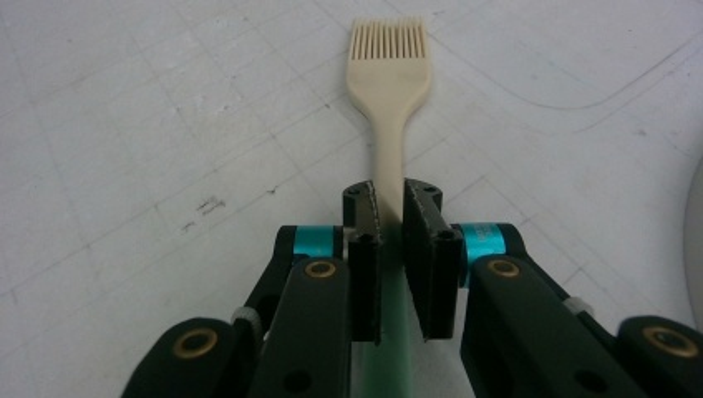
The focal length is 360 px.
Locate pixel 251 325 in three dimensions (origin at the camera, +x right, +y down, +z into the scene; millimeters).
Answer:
(-17, 22, 61)

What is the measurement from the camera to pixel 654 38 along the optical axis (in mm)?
142

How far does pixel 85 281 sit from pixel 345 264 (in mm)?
93

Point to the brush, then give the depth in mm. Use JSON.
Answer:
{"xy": [387, 75], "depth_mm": 128}

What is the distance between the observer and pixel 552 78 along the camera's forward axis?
0.14 m

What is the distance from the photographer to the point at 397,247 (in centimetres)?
9.5

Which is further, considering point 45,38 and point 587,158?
point 45,38

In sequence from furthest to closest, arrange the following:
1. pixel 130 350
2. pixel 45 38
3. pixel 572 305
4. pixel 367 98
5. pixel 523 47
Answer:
pixel 45 38 → pixel 523 47 → pixel 367 98 → pixel 130 350 → pixel 572 305

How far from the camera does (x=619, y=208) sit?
0.11m

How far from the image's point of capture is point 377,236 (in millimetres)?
73

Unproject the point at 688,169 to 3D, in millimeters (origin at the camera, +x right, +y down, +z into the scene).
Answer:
(109, -9, 115)

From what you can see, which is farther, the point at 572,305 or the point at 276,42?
the point at 276,42

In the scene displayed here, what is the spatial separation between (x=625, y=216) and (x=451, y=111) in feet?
0.21

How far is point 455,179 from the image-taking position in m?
0.12

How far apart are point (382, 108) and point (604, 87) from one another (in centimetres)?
8.5

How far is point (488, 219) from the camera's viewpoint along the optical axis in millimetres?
112

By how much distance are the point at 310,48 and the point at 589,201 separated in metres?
0.12

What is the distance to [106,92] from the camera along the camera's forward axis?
0.15 meters
